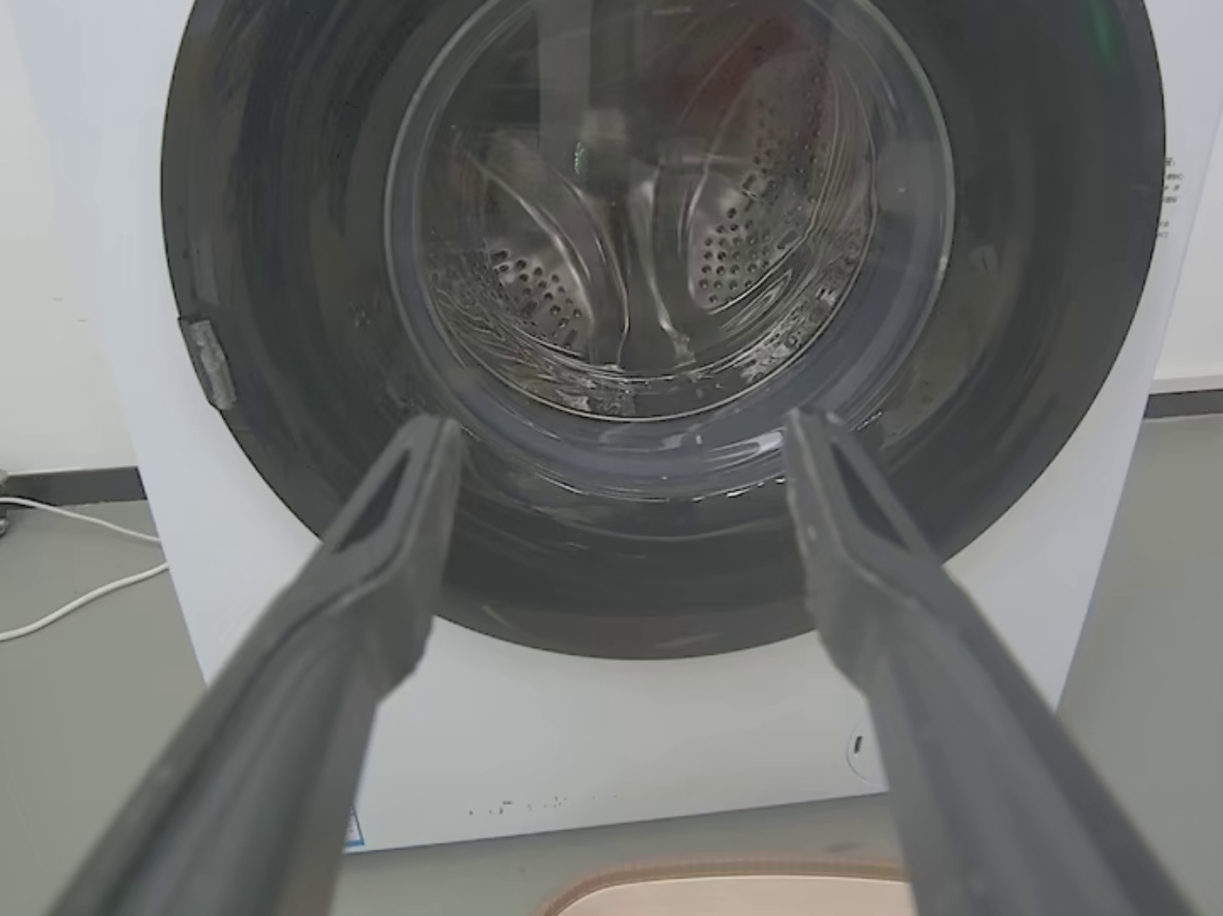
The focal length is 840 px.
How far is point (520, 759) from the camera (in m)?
0.59
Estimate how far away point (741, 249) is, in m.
0.51
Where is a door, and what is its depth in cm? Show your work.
Pixel: (270, 239)
Opposite edges: (165, 230), (1154, 230)
Apparent span = 1154 − 165 = 989 px
Physical span ≈ 48.8 cm
Depth = focal length × physical span / apparent span = 840 × 48.8 / 989 = 41.4 cm
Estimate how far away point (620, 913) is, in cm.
48.3
